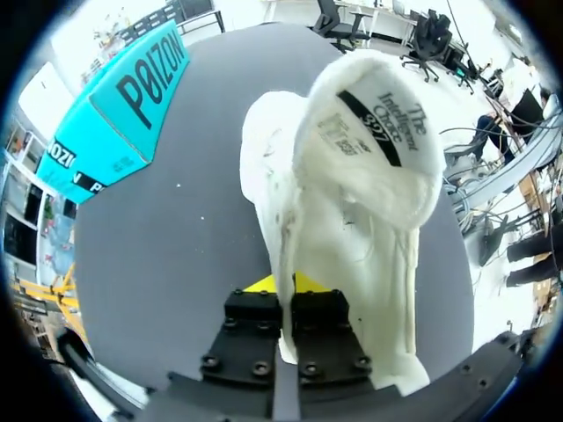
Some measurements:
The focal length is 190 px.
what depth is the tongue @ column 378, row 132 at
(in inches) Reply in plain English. I'd estimate 2.9 in.
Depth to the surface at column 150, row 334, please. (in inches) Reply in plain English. Roughly 5.7 in.
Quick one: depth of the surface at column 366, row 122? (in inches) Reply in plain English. Roughly 2.9 in from the viewpoint.
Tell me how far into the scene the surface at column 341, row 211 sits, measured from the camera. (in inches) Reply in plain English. Roughly 5.7 in from the viewpoint.
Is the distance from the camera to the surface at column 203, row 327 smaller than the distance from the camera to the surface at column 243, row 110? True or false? True.
